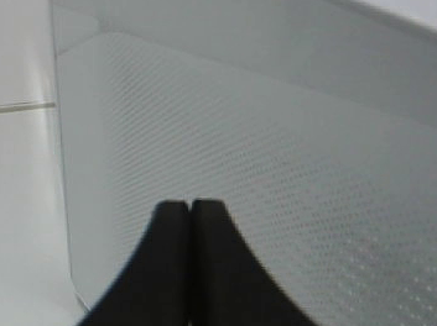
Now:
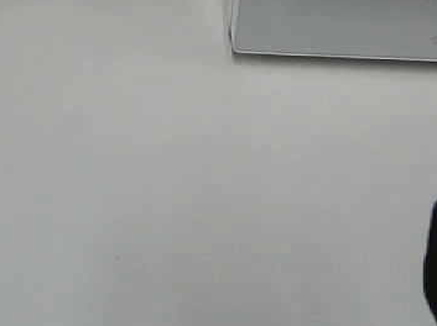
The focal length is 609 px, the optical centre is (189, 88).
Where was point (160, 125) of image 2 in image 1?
out of view
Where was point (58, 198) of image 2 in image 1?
out of view
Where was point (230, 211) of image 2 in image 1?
out of view
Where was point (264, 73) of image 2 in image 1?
out of view
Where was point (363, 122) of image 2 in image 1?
out of view
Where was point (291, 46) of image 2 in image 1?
hidden
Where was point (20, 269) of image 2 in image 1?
out of view
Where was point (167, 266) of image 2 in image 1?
out of view
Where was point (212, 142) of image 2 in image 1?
out of view
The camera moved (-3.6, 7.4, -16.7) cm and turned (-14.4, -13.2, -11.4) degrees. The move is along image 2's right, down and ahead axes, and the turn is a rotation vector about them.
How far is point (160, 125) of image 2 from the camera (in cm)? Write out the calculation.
Same point in image 1: out of view, so can't triangulate
Estimated depth ≈ 47.4 cm
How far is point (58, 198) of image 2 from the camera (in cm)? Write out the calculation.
Same point in image 1: out of view, so can't triangulate
Estimated depth ≈ 42.6 cm
